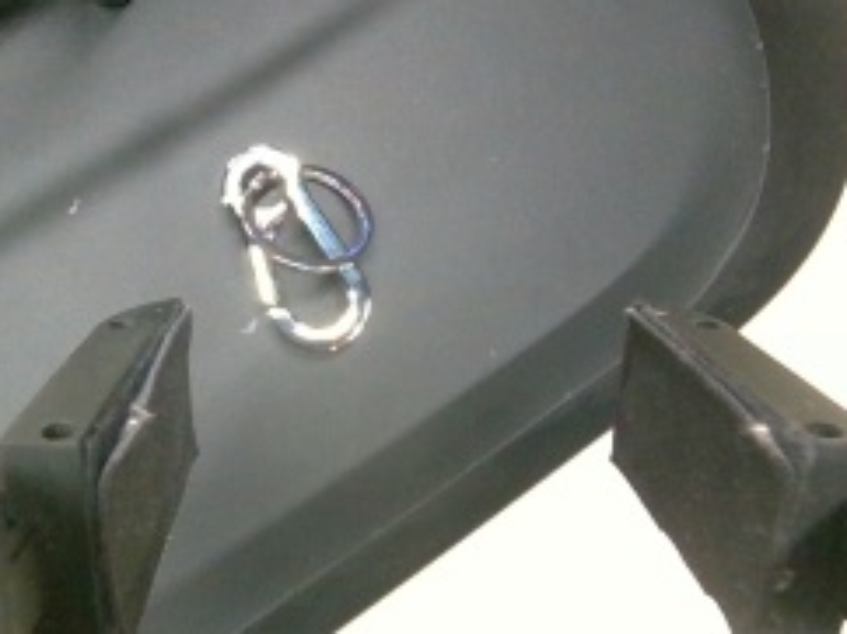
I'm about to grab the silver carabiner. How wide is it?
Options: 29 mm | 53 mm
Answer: 29 mm
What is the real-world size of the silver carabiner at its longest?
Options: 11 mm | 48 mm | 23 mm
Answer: 48 mm
